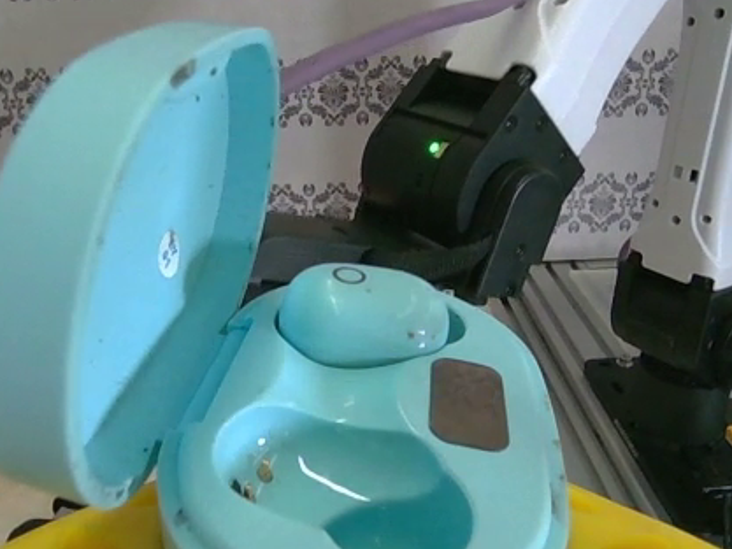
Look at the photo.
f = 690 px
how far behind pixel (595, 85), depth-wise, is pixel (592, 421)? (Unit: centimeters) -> 25.7
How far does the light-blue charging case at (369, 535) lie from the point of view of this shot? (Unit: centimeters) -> 6.8
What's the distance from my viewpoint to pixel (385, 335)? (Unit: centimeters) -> 8.1
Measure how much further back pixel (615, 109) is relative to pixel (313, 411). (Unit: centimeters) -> 65.4
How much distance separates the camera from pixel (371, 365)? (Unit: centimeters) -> 8.1
